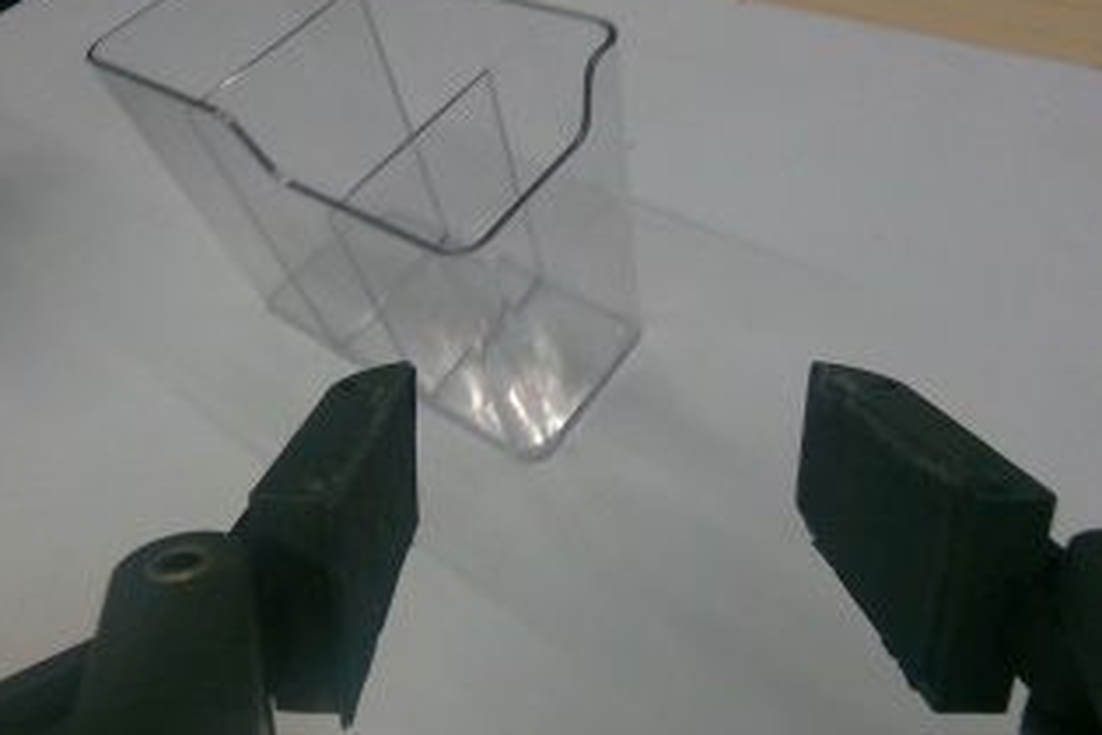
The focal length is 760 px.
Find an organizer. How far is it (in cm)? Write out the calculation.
Location: (376, 106)
Edges: (160, 3), (631, 279)
Apparent size = sqrt((631 - 160)^2 + (279 - 3)^2) = 546 px
Actual size: about 14.7 cm
Distance from the camera = focal length * actual size / apparent size = 760 * 14.7 / 546 = 20.5 cm
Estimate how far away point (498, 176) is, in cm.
21.8
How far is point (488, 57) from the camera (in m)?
0.191
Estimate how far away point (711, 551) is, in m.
0.196
